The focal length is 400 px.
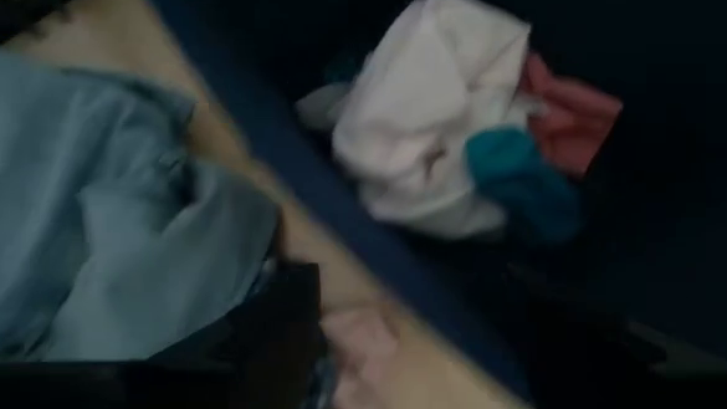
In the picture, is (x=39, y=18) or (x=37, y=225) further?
(x=39, y=18)

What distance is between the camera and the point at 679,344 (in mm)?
61

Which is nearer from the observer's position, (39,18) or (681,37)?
(681,37)

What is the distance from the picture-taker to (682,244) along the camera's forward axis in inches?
10.31

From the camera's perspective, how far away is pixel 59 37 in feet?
1.704

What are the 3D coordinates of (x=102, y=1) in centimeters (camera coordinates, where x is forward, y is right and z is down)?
(52.6, -33.9, -26.3)

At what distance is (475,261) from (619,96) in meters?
0.199

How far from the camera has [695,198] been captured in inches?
11.94

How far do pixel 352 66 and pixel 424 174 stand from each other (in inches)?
6.46

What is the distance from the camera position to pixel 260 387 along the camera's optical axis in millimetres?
65

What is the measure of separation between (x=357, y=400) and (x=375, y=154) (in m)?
0.233

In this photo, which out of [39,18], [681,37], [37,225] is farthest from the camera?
[39,18]

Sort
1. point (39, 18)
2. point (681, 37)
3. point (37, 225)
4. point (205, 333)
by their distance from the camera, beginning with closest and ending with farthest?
point (205, 333), point (681, 37), point (37, 225), point (39, 18)

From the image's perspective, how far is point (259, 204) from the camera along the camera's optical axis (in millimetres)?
399

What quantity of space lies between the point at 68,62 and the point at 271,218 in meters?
0.351

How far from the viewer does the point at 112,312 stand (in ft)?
1.040

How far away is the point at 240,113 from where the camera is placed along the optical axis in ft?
0.637

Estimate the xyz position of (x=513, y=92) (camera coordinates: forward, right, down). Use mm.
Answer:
(351, 132, -98)

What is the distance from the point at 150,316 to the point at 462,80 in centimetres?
31.5

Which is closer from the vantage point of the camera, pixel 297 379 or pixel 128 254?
pixel 297 379

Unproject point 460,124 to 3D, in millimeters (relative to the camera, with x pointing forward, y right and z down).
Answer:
(316, 76, -63)

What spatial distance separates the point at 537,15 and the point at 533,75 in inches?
2.07

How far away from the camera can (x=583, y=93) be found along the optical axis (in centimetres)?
36.8
